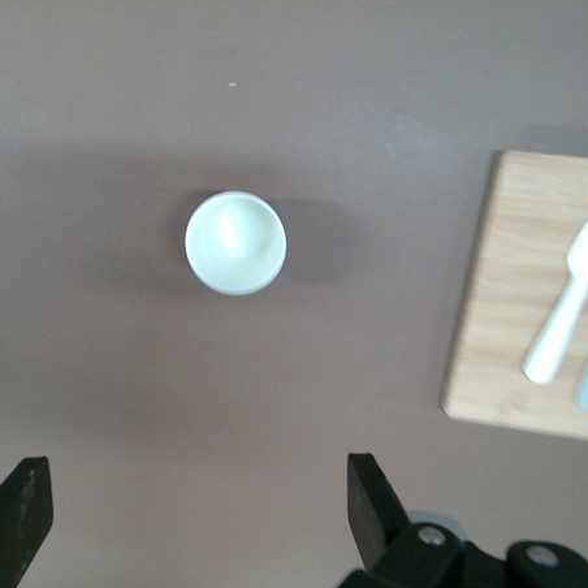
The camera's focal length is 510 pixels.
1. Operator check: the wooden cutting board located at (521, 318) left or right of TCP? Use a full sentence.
The lateral correction needed for the wooden cutting board located at (521, 318) is to the right.
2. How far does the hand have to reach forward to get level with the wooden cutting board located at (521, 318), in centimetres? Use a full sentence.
The approach-axis offset between the TCP and the wooden cutting board located at (521, 318) is 26.2 centimetres.
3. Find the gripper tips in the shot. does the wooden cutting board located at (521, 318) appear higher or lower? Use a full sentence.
The wooden cutting board located at (521, 318) is higher in the shot.
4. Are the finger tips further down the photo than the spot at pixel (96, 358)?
Yes.
